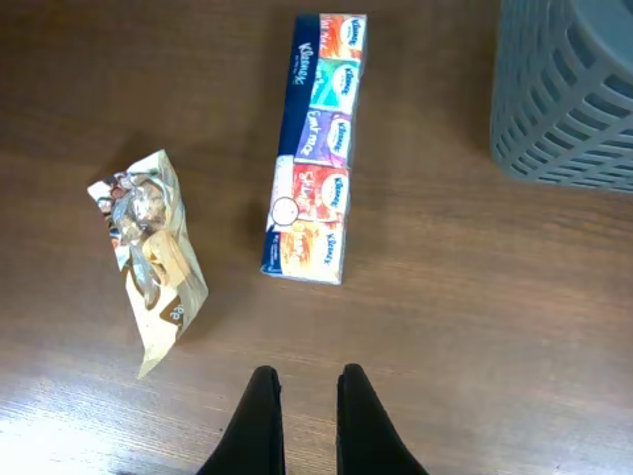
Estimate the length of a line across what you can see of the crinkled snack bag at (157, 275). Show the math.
Physical span ≈ 17.9 cm
Edges: (128, 169), (175, 340)
Apparent span = sqrt((175 - 128)^2 + (340 - 169)^2) = 177 px
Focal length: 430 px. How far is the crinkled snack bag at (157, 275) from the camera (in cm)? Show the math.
Distance = focal length * physical span / apparent span = 430 * 17.9 / 177 = 43.5 cm
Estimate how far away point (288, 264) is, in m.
0.398
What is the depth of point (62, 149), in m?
0.488
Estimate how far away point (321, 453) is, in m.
0.424
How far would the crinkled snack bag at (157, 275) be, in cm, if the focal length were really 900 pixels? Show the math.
Distance = focal length * physical span / apparent span = 900 * 17.9 / 177 = 91.0 cm
